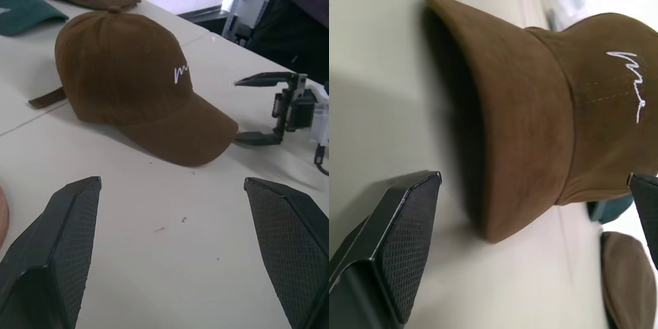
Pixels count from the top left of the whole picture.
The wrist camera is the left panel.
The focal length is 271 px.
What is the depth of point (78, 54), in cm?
31.2
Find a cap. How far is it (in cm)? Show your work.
Pixel: (135, 83)
Edge pixels: (55, 41), (237, 127)
Apparent size = √((237 - 55)² + (127 - 41)²) = 201 px
True size ≈ 25.4 cm
Distance from the camera = focal length · true size / apparent size = 271 · 25.4 / 201 = 34.2 cm
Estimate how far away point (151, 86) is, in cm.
32.0
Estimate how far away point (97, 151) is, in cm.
32.1
